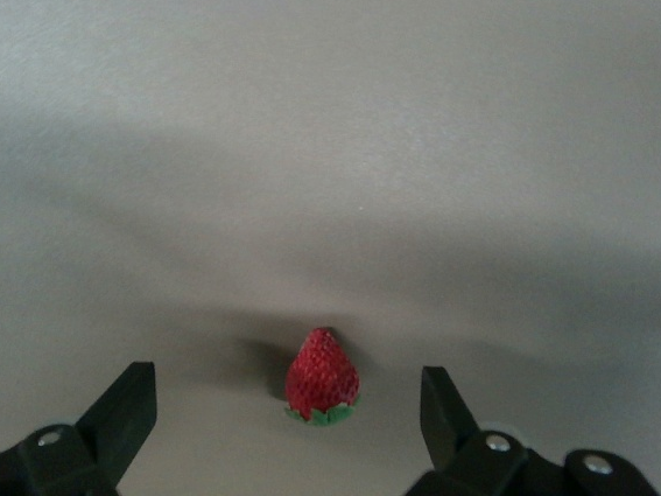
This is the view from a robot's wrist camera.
The straight-line distance between the gripper tips and the strawberry at (322,382) is 1.7 centimetres.
